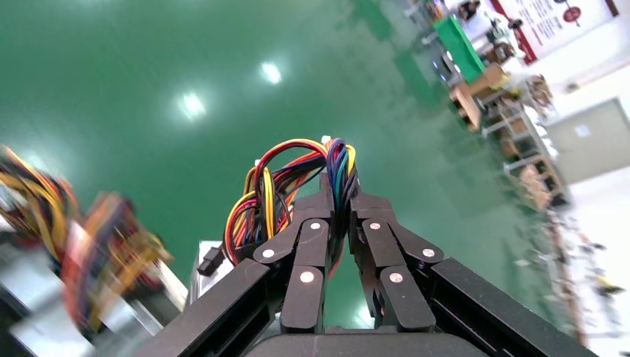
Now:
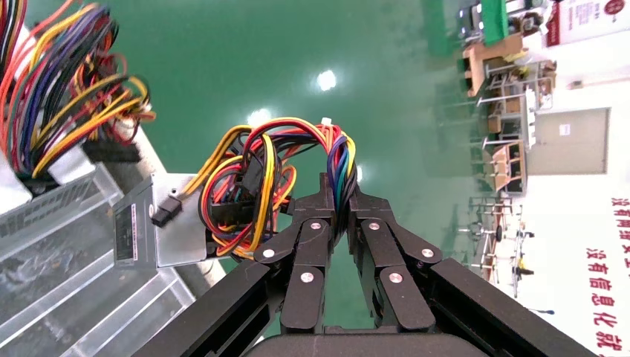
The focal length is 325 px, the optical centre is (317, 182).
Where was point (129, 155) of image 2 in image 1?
[164, 293]
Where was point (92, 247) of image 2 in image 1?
out of view
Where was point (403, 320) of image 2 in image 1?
on the gripper
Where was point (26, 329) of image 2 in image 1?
out of view
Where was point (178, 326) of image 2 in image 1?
on the gripper
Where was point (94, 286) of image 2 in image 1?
out of view
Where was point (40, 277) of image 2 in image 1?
out of view
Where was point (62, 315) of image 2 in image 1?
out of view
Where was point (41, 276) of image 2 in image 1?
out of view
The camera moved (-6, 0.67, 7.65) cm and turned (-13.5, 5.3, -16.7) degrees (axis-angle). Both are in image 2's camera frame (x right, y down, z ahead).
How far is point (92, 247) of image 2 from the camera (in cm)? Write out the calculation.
Match in image 1: out of view, so can't triangulate
Depth by eye ≈ 42.1 cm
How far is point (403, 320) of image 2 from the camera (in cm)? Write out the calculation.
Match in image 1: it moves with the camera, so can't triangulate
Depth by eye ≈ 7.5 cm
